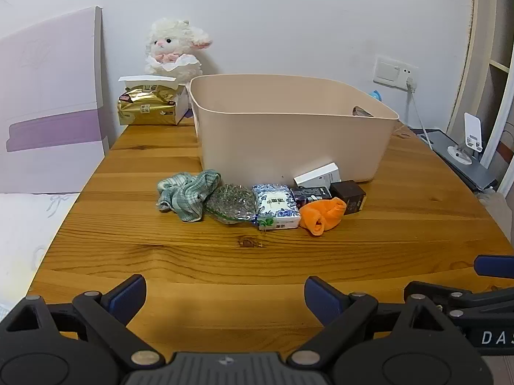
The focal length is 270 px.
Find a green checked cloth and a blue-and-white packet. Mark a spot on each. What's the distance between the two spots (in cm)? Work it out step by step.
Green checked cloth: at (187, 194), depth ≈ 30.0 cm
Blue-and-white packet: at (277, 205), depth ≈ 31.5 cm
Gap in the image plane ≈ 10.3 cm
Depth gap = 31.5 - 30.0 = 1.5 cm
Total distance = √(gap in the image plane² + depth gap²) = √(10.3² + 1.5²) = 10.4 cm
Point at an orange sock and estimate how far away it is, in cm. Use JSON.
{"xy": [322, 212], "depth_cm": 30.8}
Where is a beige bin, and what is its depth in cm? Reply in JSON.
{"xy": [291, 135], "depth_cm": 30.2}
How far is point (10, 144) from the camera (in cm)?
65.9
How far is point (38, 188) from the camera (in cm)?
75.6
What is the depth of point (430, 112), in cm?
72.6
